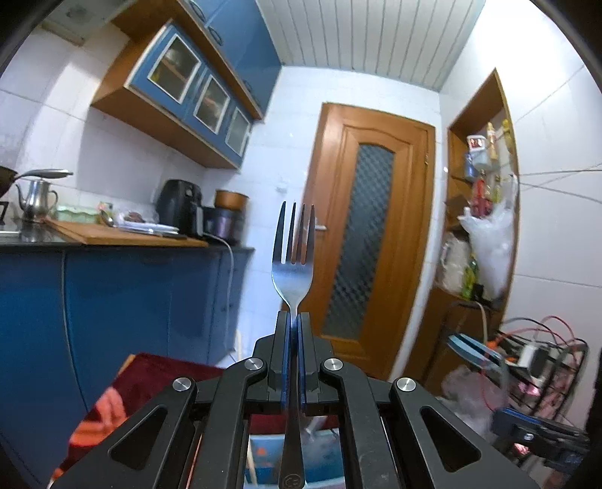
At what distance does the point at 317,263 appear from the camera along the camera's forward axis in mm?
1410

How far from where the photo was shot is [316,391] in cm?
7.0

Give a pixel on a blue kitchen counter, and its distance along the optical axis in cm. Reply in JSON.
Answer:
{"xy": [112, 286], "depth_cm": 51.0}

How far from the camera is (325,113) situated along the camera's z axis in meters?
1.397

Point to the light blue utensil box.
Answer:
[263, 457]

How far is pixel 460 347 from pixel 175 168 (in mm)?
1653

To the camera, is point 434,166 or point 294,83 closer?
point 434,166

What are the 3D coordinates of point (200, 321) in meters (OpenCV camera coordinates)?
(-0.480, 0.322, 1.071)

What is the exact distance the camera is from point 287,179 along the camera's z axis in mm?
1511

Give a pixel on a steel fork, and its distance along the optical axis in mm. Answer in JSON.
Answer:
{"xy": [293, 276], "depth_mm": 129}

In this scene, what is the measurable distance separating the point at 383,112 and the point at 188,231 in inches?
59.72

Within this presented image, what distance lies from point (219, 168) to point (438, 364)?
70.18 inches

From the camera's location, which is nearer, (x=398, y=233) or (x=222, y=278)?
(x=222, y=278)

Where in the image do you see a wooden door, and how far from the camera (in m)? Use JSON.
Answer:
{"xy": [361, 241], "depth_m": 1.403}

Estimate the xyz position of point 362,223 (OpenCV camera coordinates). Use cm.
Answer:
(41.3, -20.9, 139.8)

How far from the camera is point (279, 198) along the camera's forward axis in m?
1.526

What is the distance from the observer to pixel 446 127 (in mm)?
1227

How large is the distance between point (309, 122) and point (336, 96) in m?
0.323

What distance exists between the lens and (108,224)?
683 mm

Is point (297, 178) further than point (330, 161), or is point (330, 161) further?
point (297, 178)

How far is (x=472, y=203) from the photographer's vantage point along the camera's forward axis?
35.68 inches
